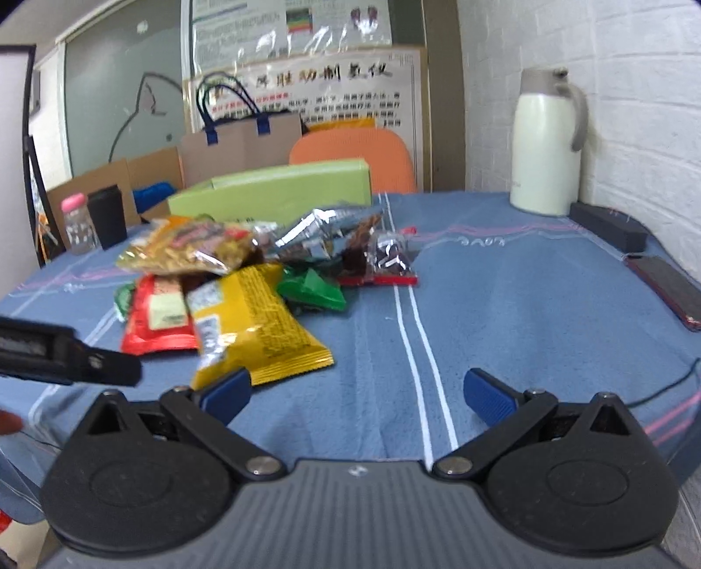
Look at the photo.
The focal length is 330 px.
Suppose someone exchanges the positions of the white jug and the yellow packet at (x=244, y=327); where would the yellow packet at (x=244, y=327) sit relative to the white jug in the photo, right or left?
right

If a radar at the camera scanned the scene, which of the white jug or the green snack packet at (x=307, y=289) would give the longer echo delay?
the white jug

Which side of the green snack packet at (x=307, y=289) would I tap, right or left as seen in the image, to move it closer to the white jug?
left

